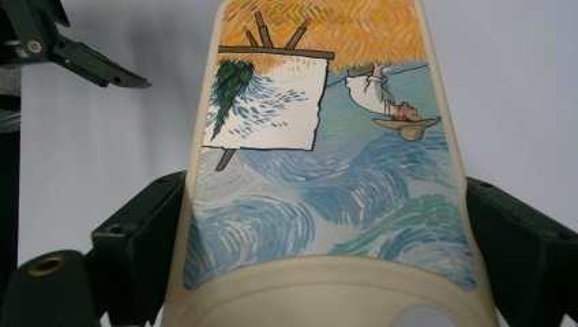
What's the depth of the painted phone case at column 327, row 169 in this frame in centimeters? A rough figure will do.
Maybe 7 centimeters.
i need the depth for point column 408, row 147
Answer in centimeters. A rough figure will do.
Looks like 8 centimeters.
Would you say point column 101, row 51 or point column 77, row 59 is farther from the camera?
Looks like point column 101, row 51.
